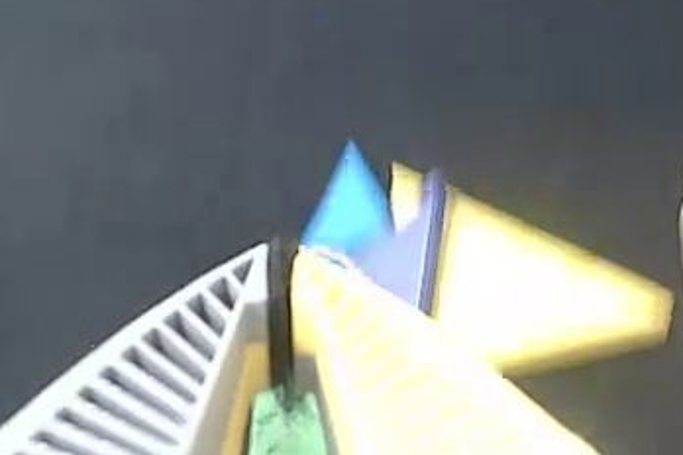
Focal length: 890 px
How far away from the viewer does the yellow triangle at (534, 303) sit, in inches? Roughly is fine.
10

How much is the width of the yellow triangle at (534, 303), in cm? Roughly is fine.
6

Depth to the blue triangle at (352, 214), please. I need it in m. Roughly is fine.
0.30

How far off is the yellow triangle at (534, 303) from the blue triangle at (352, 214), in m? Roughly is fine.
0.07

